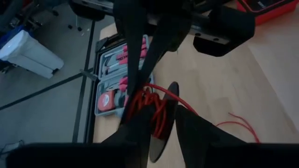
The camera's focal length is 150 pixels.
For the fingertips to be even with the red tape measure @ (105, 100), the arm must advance 322 mm.
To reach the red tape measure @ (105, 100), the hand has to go left.
